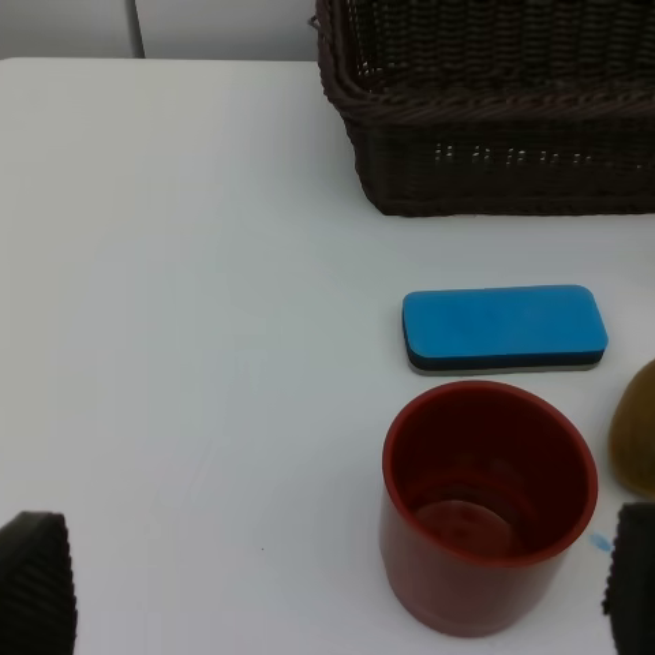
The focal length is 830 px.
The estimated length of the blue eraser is eleven centimetres.
